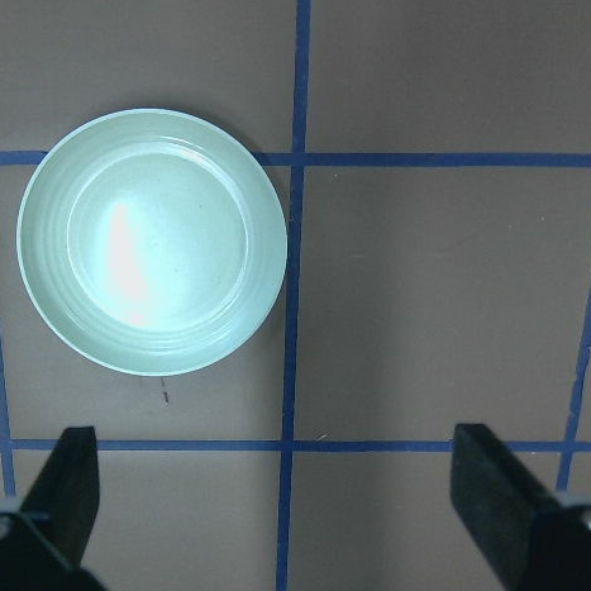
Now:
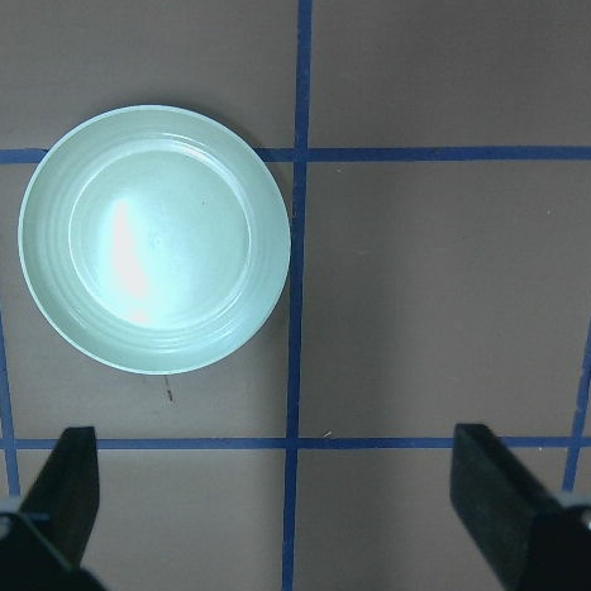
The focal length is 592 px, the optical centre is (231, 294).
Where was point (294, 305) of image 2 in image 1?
[290, 308]
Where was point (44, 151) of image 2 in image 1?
[44, 152]
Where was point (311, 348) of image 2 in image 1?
[307, 351]
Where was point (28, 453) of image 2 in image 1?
[24, 453]
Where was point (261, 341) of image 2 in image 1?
[257, 343]
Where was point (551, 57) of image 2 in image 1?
[546, 65]
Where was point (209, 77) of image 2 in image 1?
[208, 82]
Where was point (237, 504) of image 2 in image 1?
[232, 506]
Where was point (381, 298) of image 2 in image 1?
[377, 302]
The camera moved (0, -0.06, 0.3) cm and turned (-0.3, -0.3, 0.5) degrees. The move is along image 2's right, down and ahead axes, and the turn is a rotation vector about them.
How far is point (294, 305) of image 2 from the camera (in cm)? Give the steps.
In image 1: (290, 308)
Lens distortion: small
With the camera's turn undone = (290, 308) rotated by (0.3, 0.3, -0.5) degrees = (293, 304)
Parallax in x = 293 - 294 = -1 px, too small to triangulate
Estimated depth ≈ 46.9 cm
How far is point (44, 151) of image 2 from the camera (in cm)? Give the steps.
In image 1: (44, 152)
Lens distortion: small
With the camera's turn undone = (44, 152) rotated by (0.3, 0.3, -0.5) degrees = (46, 151)
Parallax in x = 46 - 44 = 2 px, too small to triangulate
Estimated depth ≈ 43.8 cm
